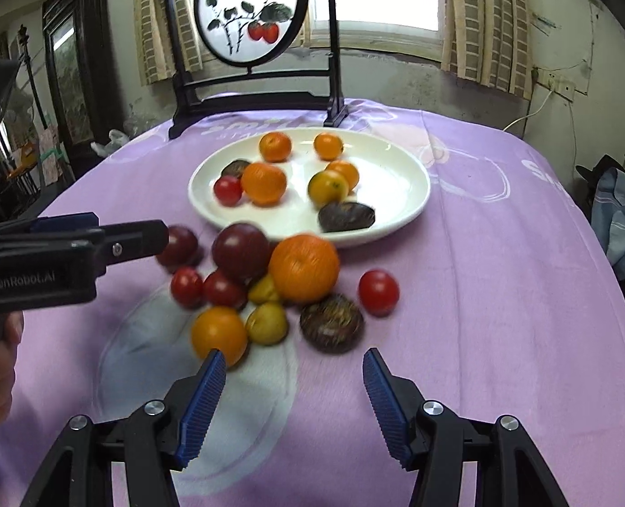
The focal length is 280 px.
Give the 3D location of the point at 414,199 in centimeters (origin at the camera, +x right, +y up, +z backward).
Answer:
(10.1, 5.5, -25.8)

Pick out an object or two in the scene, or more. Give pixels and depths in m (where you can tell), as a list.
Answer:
- round painted screen (251, 19)
- dark plum (178, 245): 0.207 m
- dark fruit (331, 322): 0.163 m
- yellow-orange fruit (218, 334): 0.147 m
- white oval plate (393, 170): 0.322 m

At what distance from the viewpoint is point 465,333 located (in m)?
0.172

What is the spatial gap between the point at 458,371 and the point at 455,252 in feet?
0.376

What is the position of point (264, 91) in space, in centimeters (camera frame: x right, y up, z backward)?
(-19.5, 71.9, -106.0)

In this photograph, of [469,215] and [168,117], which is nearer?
[469,215]

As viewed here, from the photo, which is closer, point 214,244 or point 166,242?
point 166,242

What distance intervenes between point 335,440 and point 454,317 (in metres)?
0.122

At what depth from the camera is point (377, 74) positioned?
0.895 meters

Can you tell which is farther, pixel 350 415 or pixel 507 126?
pixel 507 126

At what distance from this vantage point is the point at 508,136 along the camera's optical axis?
458mm

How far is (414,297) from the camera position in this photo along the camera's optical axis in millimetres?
199

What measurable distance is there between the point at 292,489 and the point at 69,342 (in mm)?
221

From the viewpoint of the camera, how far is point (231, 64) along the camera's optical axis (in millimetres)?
460

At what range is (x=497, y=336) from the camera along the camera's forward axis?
0.166m

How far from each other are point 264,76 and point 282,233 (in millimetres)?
392

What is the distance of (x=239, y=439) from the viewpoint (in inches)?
5.02

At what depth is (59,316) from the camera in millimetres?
186
